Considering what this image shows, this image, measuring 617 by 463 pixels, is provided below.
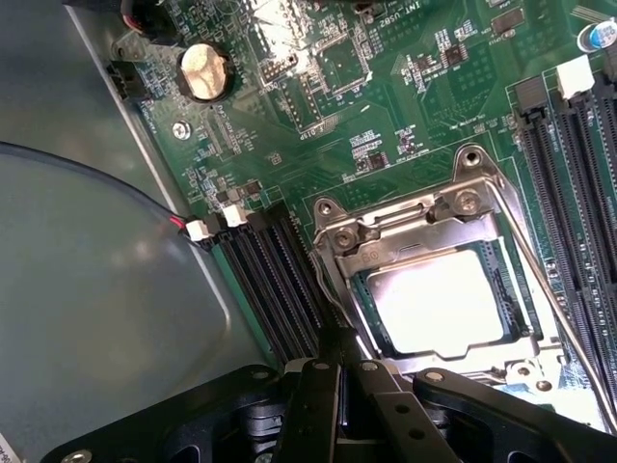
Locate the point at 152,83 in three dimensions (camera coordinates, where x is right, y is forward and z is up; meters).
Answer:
(-0.066, 0.161, 0.065)

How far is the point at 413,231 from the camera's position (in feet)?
0.453

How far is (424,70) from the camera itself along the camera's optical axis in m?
0.124

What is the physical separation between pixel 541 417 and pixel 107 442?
9.2 centimetres

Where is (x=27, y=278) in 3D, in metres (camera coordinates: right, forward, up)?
(-0.085, 0.114, -0.013)

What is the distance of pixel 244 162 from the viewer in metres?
0.160

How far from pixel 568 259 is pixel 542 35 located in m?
0.072

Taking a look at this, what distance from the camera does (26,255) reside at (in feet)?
0.380

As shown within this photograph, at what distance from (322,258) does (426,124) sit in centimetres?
6.6

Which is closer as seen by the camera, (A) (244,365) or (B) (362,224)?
(B) (362,224)

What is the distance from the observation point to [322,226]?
157 mm

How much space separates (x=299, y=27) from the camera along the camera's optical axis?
0.435ft

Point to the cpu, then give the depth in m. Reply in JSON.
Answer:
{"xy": [443, 299], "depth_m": 0.143}

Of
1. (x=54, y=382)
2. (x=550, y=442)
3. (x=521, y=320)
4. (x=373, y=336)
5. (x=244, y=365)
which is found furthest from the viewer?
(x=244, y=365)

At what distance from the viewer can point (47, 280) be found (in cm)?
11.9

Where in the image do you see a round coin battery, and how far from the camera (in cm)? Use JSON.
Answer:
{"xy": [204, 72], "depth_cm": 14.6}

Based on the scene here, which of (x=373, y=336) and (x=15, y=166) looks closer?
(x=15, y=166)

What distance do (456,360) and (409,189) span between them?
7.2cm

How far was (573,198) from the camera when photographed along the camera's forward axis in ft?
0.395
